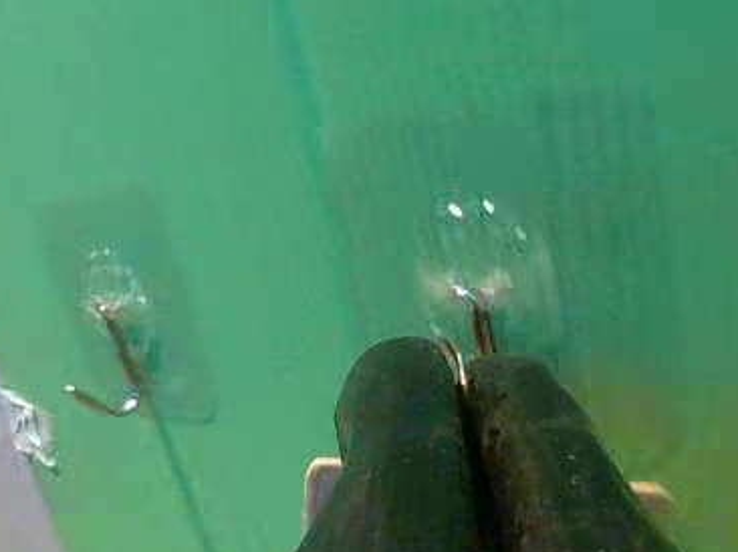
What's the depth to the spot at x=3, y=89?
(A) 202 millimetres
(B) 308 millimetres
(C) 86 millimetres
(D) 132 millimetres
A

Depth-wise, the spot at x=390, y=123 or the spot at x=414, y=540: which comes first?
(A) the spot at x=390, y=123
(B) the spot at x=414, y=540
B

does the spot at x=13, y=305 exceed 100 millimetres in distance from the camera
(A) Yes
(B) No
A

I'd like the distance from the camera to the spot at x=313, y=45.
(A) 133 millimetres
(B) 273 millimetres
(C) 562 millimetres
A

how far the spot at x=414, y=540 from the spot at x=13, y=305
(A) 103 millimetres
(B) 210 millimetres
B

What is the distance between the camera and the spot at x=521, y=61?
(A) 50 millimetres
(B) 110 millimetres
B

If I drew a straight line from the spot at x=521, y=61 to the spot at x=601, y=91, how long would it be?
12 millimetres.

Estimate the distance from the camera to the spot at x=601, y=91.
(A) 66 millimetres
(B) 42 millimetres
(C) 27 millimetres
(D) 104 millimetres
D

